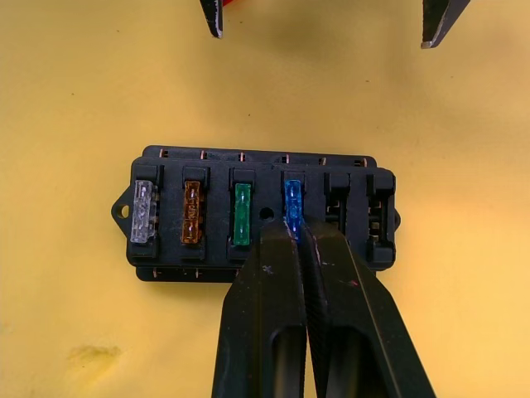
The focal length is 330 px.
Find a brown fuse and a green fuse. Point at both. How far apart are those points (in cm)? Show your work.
Brown fuse: pixel (192, 212), depth ≈ 10.8 cm
Green fuse: pixel (242, 214), depth ≈ 10.8 cm
Gap across the image ≈ 1.7 cm
Depth gap = 10.8 - 10.8 = 0.0 cm
Straight-line distance = √(gap across the image² + depth gap²) = √(1.7² + 0.0²) = 1.7 cm
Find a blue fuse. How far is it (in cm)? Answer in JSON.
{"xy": [291, 206], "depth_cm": 10.7}
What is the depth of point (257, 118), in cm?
13.8
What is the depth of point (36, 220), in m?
0.126
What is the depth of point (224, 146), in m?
0.136
